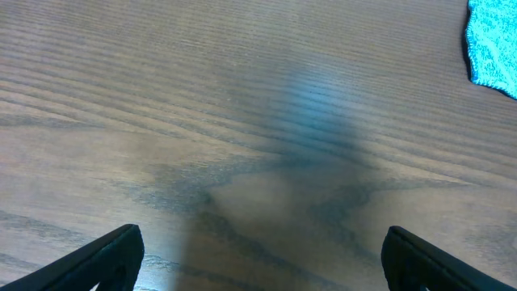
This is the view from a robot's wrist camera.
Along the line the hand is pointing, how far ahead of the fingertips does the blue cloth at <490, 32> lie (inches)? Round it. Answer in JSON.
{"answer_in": 7}
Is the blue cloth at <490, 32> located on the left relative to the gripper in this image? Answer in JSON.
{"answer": false}
